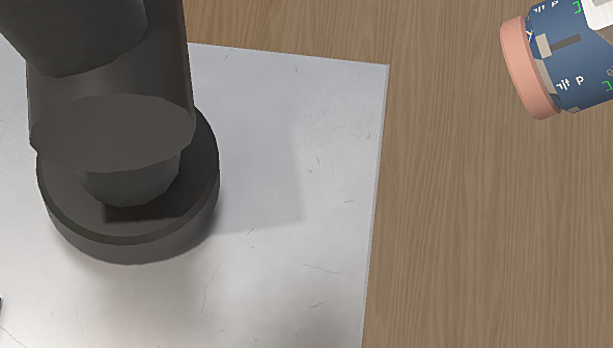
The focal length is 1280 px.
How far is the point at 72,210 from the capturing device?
2.453 ft

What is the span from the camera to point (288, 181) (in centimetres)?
80.0

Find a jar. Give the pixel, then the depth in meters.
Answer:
[591, 67], 0.688 meters

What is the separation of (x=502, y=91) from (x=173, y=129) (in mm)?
1131

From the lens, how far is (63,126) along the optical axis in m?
0.626

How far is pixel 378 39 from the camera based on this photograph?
1.752 m

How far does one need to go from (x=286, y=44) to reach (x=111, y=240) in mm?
1027

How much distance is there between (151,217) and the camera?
2.452ft

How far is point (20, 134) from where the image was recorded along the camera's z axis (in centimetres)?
80.7

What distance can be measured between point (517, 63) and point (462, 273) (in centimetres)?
92.6

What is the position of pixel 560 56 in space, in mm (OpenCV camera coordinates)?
(136, -63, 691)

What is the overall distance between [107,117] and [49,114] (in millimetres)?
28

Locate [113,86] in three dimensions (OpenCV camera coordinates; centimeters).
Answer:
(-9.1, -4.1, 60.7)

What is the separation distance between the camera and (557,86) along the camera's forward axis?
69.7 centimetres

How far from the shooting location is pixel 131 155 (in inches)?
26.12
